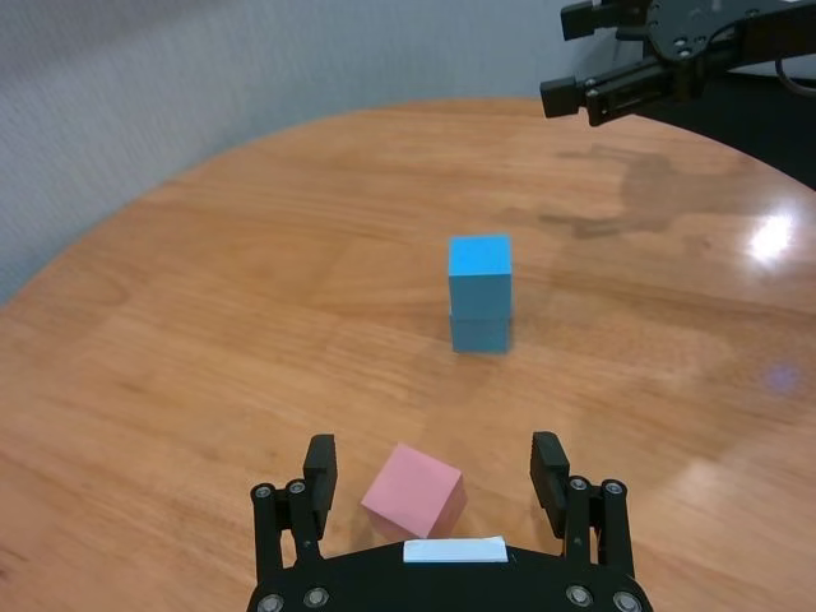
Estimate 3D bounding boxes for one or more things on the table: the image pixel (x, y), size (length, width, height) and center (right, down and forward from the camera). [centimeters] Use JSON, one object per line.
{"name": "pink cube", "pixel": [415, 495], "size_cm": [3.2, 3.2, 3.1], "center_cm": [0.4, 8.4, 20.6]}

